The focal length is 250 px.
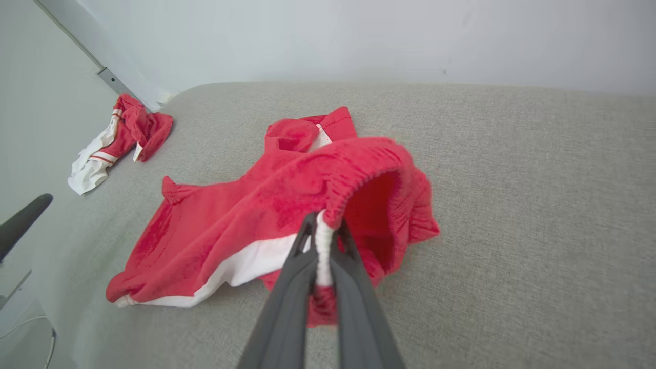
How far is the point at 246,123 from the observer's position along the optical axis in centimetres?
36.6

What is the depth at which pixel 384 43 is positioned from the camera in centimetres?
47.7

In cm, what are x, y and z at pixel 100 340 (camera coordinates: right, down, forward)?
(-22.9, 15.9, 24.7)

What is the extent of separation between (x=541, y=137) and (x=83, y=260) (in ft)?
1.77

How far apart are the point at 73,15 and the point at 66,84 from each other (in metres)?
0.24

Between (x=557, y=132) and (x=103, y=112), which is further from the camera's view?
(x=103, y=112)

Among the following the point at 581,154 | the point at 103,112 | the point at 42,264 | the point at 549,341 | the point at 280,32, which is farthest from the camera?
the point at 103,112

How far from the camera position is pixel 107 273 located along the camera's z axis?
11.44 inches

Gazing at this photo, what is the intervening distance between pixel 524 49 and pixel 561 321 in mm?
412

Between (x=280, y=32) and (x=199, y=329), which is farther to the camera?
(x=280, y=32)

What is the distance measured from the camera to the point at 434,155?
23.4 centimetres

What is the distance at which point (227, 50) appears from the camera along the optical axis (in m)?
0.69

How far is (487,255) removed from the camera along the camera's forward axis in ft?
0.56

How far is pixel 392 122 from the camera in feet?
0.92

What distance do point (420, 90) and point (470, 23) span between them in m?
0.19

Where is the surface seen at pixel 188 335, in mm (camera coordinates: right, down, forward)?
(-118, 130, 214)

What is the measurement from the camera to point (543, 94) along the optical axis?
0.813 feet

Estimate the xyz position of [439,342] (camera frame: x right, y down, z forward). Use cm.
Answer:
(7.1, 9.8, 15.4)

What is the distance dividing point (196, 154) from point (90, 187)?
22.6 centimetres

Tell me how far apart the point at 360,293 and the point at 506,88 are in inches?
12.09

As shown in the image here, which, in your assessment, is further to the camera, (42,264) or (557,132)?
(42,264)

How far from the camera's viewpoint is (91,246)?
1.077 feet

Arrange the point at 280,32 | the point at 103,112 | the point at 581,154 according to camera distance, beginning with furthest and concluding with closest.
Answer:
the point at 103,112
the point at 280,32
the point at 581,154
